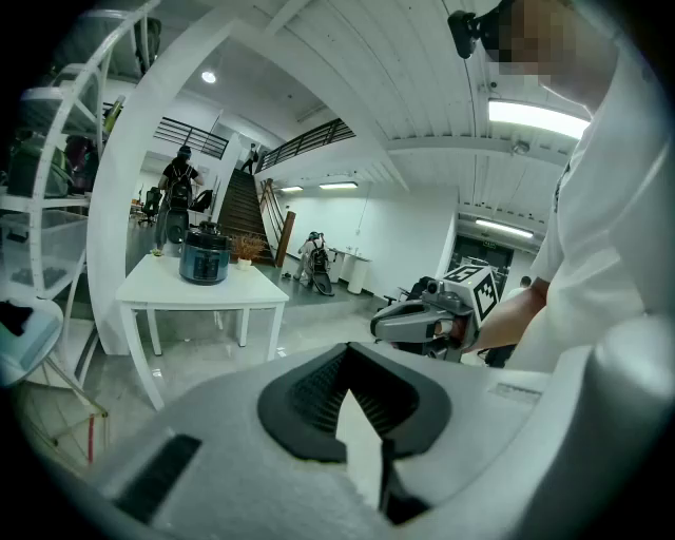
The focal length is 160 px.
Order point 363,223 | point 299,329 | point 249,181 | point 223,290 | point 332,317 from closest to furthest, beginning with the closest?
point 223,290 < point 299,329 < point 332,317 < point 363,223 < point 249,181

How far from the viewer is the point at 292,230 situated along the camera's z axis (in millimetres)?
5309

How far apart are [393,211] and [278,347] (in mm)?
3221

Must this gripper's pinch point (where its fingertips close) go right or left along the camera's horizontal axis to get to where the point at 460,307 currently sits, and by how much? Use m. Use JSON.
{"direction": "right", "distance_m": 0.150}

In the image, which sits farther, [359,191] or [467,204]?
[359,191]

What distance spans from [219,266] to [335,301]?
200.4 cm

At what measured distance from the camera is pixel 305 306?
201.3cm

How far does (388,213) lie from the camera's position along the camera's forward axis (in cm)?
330.0

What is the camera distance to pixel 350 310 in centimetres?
281.5

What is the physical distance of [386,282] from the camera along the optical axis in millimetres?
3206

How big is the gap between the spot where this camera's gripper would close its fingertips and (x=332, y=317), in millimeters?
2512

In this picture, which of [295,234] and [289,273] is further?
[295,234]

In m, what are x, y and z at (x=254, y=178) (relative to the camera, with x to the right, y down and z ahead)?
(-3.497, -3.564, 5.421)

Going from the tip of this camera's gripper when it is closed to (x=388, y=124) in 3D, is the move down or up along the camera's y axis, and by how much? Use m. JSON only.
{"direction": "up", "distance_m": 1.960}

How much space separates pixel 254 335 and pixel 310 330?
2.480 ft

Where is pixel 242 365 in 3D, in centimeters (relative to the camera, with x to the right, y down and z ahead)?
(-84.7, 83.0, 109.3)

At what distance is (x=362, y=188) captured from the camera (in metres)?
3.77

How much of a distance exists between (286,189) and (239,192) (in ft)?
5.05

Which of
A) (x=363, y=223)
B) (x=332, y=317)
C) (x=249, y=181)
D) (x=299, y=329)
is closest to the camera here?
(x=299, y=329)

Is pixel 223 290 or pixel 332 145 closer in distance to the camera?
pixel 223 290

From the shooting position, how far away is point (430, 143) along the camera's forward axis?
1.58m

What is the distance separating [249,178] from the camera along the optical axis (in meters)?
5.12

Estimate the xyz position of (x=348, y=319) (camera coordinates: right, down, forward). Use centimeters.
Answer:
(11.0, 88.9, 267.2)

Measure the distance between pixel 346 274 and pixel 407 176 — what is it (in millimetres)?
2488

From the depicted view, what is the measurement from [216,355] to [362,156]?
11.427ft

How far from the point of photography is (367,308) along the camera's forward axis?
3.29 m

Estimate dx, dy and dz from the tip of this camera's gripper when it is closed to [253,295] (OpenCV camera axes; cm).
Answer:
(-46.4, 9.2, 64.3)
